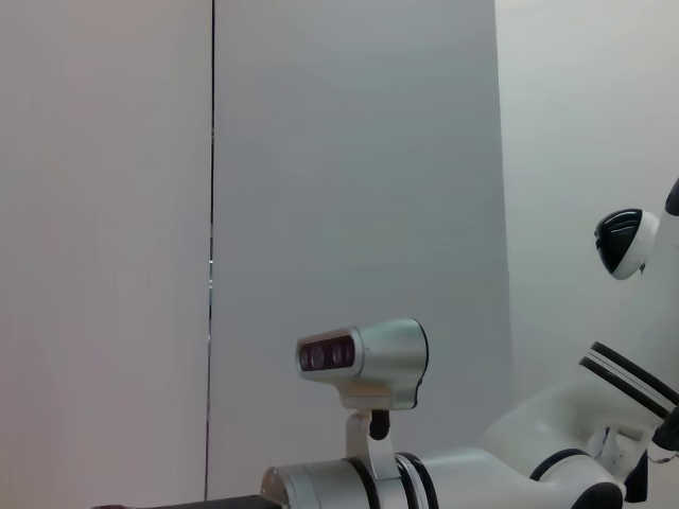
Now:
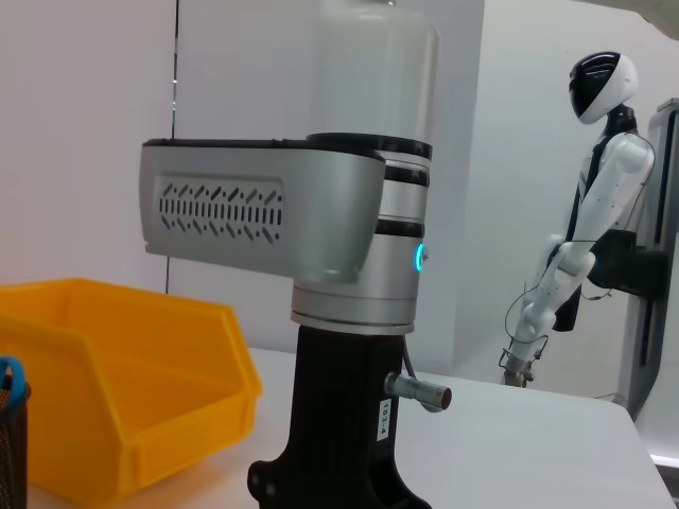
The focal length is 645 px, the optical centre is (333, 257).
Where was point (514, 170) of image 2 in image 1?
[553, 329]
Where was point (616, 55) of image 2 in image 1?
[639, 212]
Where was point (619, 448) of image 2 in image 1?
out of view
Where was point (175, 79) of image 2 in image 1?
[210, 282]
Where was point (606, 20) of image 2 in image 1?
[621, 179]
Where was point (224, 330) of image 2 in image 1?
out of view
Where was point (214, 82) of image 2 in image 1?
[248, 282]
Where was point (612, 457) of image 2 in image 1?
out of view
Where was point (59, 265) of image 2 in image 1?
[94, 491]
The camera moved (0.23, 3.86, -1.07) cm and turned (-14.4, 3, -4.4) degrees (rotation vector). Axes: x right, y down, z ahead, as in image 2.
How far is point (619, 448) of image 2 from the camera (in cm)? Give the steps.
In image 1: out of view, so can't triangulate
Depth: about 59.5 cm
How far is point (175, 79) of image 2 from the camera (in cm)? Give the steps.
In image 1: (210, 282)
Lens distortion: small
Corrected for the turn = (210, 282) rotated by (14.4, -3, 4.4) degrees = (176, 106)
Shift in y = 106 - 79 = 27 px
Pixels from centre = 106 - 257 = -151 px
Depth = (focal length * move down - pixels from centre * move ahead) / shift = (645 * 3.86 - (-151) * (-1.07)) / 27 = (2489.7 - 161.57) / 27 = 2328.13 / 27 = 86.2 cm
